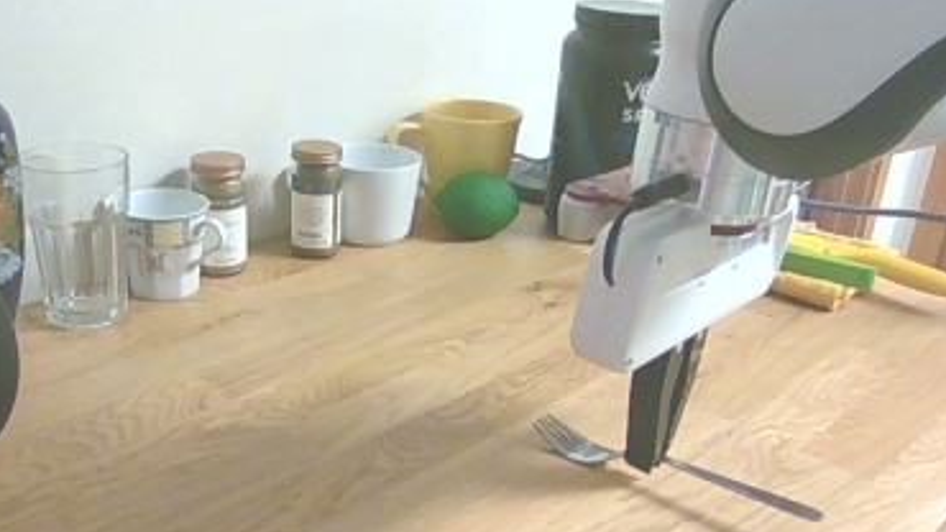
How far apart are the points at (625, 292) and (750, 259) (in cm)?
14.2
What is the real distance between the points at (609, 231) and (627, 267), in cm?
2.1
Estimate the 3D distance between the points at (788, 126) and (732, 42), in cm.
4.1
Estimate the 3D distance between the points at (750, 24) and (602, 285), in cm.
15.7
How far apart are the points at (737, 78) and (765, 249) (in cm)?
24.0
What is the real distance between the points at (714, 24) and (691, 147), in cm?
11.3
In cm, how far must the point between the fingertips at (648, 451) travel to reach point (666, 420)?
3.5
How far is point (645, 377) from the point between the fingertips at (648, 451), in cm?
6.0
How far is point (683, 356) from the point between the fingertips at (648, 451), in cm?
7.4
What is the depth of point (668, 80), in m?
0.53
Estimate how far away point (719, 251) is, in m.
0.57
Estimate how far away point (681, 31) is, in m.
0.51
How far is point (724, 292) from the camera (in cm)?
58.7
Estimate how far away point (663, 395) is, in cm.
59.6
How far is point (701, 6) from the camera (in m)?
0.50
